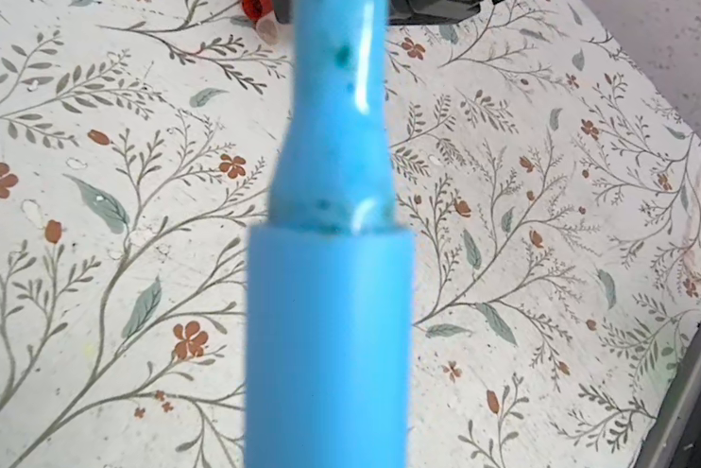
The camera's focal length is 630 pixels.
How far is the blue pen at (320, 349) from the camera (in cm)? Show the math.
Real size ≈ 1.4 cm
Endpoints: (246, 348), (409, 352)
Apparent size = √((409 − 246)² + (352 − 348)²) = 163 px
Depth = focal length × real size / apparent size = 630 × 1.4 / 163 = 5.4 cm
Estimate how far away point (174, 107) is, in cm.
30.9
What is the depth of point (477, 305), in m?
0.345
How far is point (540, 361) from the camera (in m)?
0.347
